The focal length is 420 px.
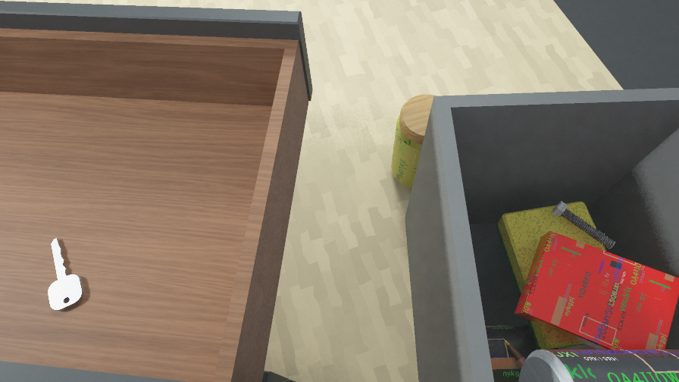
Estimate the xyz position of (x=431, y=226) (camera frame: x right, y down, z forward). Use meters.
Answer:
(0.071, 0.027, 0.326)

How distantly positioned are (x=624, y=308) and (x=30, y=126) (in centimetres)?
47.0

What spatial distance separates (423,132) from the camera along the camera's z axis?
16.56 inches

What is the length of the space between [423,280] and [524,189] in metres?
0.138

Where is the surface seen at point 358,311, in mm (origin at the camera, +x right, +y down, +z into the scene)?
(21, 129, 452)

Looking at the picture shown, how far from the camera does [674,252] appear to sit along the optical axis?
0.330 metres

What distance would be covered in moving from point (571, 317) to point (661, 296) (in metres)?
0.062

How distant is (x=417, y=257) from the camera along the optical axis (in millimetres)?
407

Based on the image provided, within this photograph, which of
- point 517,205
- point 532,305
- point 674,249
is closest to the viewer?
point 532,305

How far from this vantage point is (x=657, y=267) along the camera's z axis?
1.145 feet

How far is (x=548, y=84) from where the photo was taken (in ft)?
1.902

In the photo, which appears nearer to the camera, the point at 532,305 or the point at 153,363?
the point at 153,363

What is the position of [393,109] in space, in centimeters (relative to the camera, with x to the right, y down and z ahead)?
(7.3, -11.0, 57.2)

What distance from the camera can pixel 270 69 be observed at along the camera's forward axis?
0.990 feet

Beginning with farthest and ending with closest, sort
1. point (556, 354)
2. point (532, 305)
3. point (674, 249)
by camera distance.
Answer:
point (674, 249) > point (532, 305) > point (556, 354)

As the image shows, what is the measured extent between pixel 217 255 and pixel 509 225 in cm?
24.0

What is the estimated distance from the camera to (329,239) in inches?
19.31

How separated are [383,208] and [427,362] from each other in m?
0.191

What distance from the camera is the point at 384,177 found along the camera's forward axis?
20.65 inches

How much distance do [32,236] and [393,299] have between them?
0.328 m

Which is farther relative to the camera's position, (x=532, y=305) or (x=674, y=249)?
(x=674, y=249)

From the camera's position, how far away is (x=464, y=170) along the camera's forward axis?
37.8cm
